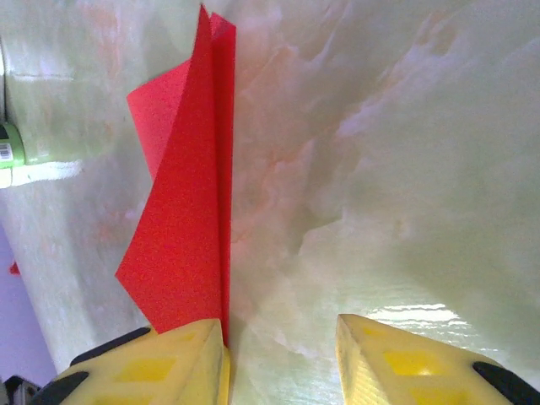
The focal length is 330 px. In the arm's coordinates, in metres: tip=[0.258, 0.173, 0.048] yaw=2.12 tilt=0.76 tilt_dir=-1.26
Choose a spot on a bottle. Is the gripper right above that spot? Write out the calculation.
Bottle: pixel (17, 144)
Going straight down, the gripper lands at: (345, 283)
Offset right in the picture ≈ -0.402 m
Offset up in the picture ≈ 0.034 m
Picture right, in the arm's axes = (cos(yaw), sin(yaw)) = (cos(2.12), sin(2.12)) = (-0.522, 0.853)
Picture up, in the arm's axes = (-sin(yaw), cos(yaw)) = (-0.853, -0.522)
Move = offset right * picture right + offset up * picture up = -0.402 * (-0.522, 0.853) + 0.034 * (-0.853, -0.522) = (0.181, -0.361) m
Target = tip + move = (0.258, 0.173) + (0.181, -0.361) = (0.439, -0.188) m
Distance to move = sqrt(0.181^2 + (-0.361)^2) = 0.404 m
Lined up (within 0.02 m)? 0.404 >= 0.02, so no
